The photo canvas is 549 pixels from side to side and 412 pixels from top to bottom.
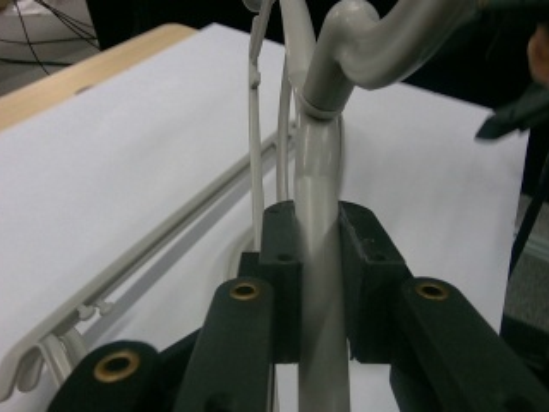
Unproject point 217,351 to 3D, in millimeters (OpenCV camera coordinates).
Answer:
(-9, 22, 56)

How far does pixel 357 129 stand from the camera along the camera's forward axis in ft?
1.446

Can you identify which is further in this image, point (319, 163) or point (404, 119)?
point (404, 119)

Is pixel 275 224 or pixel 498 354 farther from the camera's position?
pixel 275 224

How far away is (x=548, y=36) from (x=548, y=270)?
1.092 metres

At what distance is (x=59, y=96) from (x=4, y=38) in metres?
1.761

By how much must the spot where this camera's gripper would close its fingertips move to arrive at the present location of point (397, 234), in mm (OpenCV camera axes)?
(99, 18, 224)

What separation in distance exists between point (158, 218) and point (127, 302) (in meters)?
0.082

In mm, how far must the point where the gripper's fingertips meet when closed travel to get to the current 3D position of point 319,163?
21

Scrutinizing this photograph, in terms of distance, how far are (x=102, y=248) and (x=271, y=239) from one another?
25.7cm

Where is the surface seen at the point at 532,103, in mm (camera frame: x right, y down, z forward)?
(138, -55, 193)

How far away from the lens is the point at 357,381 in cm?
24.7

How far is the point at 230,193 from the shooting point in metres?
0.357

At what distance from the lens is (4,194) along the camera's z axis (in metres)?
0.334

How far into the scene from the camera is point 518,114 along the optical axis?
19.3cm

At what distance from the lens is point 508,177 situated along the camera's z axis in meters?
0.403

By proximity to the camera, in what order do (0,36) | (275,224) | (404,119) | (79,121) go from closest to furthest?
(275,224) < (79,121) < (404,119) < (0,36)

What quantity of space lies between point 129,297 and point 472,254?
11.39 inches

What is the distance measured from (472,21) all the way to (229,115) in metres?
0.281

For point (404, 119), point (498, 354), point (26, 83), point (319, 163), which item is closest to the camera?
point (498, 354)

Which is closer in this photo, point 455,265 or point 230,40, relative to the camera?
point 455,265

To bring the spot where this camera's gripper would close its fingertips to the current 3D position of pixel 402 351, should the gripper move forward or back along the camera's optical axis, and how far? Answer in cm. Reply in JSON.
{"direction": "back", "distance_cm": 4.2}

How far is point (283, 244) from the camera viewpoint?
0.086 metres

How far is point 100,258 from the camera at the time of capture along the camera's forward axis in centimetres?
29.7

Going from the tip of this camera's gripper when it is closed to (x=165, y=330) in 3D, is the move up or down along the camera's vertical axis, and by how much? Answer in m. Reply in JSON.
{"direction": "down", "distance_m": 0.079}

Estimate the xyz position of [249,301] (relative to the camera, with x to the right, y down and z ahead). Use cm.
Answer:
(-0.4, 1.7, 6.8)

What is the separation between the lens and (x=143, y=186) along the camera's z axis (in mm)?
355
